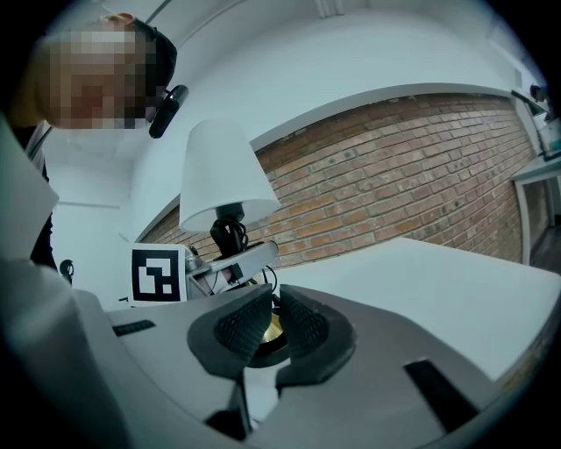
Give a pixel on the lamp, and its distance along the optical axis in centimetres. column 226, row 180, 14.7 centimeters
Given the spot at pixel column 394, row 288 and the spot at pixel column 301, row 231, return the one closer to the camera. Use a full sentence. Between the spot at pixel column 394, row 288 and the spot at pixel column 301, row 231, the one closer to the camera is the spot at pixel column 394, row 288.
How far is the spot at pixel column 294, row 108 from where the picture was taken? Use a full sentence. From the viewpoint of this photo, the spot at pixel column 294, row 108 is 53.0 centimeters away.
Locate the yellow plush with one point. I can't spot any yellow plush.
